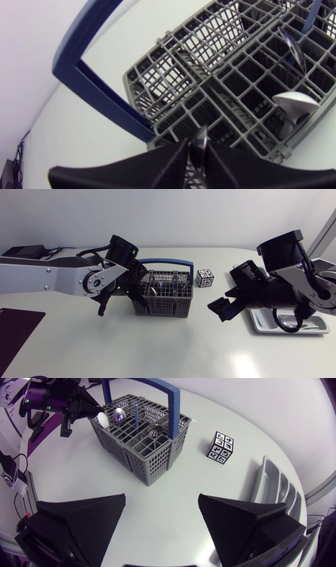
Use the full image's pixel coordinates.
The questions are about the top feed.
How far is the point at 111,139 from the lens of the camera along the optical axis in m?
0.33

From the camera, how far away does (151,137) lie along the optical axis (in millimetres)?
133

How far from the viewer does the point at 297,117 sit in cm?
9.4

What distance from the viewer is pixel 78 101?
45.2cm

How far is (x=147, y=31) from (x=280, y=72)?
360 millimetres

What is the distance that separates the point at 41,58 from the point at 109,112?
0.56 m

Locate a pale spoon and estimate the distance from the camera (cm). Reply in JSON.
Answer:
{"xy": [295, 105], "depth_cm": 8.7}

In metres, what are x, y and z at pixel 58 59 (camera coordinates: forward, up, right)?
(0.073, 0.015, -0.049)

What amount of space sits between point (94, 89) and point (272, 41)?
0.12m

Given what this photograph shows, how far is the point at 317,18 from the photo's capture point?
107 mm

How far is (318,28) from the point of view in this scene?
111 mm

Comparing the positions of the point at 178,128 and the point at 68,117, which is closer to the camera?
the point at 178,128

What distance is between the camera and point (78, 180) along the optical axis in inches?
1.53

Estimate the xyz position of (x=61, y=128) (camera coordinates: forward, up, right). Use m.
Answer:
(0.448, -0.090, -0.290)

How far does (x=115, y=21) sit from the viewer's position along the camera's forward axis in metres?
0.55

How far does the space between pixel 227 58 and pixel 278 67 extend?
3.9cm

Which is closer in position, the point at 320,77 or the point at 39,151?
the point at 320,77

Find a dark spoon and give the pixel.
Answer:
[290, 47]

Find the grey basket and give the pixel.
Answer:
(185, 76)

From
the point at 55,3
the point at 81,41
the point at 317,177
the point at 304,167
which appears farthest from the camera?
the point at 55,3
